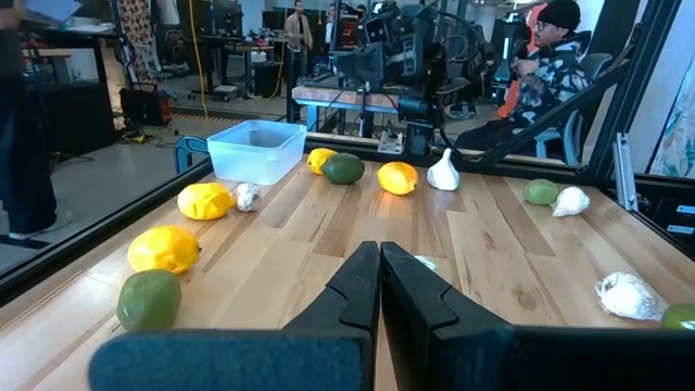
Tool tip moves 0.42 metres along its heading. Still short of the yellow lemon at column 165, row 249 afterwards? Write 1 for yes and 0 for no.
=> 0
Does the yellow lemon at column 165, row 249 appear on the right-hand side relative to the gripper? Write 1 for yes and 0 for no.
=> 0
